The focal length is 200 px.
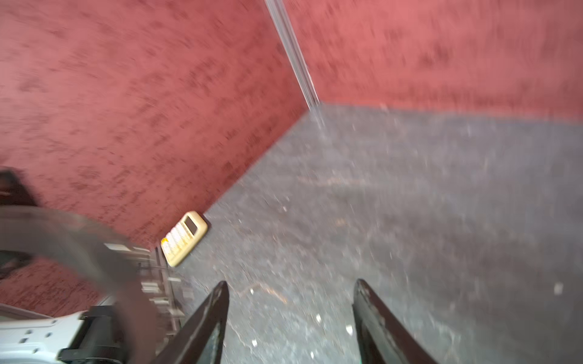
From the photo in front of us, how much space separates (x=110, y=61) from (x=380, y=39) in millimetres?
638

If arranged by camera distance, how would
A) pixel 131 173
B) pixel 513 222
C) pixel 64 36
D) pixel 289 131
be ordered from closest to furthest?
pixel 513 222 < pixel 64 36 < pixel 131 173 < pixel 289 131

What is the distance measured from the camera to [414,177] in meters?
0.402

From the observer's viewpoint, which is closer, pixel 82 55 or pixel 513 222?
pixel 513 222

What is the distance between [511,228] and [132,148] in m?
0.782

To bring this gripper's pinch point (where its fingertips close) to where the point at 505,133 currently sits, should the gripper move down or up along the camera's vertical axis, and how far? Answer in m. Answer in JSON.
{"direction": "up", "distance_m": 0.125}

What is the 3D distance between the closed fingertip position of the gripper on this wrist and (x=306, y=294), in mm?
292

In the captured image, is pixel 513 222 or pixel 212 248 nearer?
pixel 513 222

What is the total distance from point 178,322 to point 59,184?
16.23 inches

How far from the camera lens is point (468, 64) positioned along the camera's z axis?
40.5 cm

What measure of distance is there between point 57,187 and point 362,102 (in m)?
0.849

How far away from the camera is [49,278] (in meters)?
0.521

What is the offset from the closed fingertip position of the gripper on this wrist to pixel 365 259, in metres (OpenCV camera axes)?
(0.131, 0.080, 0.251)

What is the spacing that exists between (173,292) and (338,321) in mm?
401

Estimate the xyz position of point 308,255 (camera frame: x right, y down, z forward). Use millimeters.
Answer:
(40, 142, 396)

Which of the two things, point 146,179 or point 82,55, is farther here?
point 146,179

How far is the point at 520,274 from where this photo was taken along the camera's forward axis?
25.2cm

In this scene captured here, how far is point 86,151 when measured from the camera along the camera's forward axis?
49.2cm

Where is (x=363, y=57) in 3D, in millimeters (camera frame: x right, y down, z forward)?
(206, -305, 559)

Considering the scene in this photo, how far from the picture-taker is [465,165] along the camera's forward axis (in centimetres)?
37.2

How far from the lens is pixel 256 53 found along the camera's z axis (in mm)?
662

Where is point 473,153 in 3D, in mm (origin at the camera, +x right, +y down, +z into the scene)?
(343, -40, 378)

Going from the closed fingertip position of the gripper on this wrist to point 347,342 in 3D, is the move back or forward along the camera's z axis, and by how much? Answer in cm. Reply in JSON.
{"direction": "forward", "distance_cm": 19.0}

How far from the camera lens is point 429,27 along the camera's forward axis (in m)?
0.410

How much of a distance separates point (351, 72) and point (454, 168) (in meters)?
0.390

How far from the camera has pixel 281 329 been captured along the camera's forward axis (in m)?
0.332

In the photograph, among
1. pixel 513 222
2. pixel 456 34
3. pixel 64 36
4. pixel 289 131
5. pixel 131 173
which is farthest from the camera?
pixel 289 131
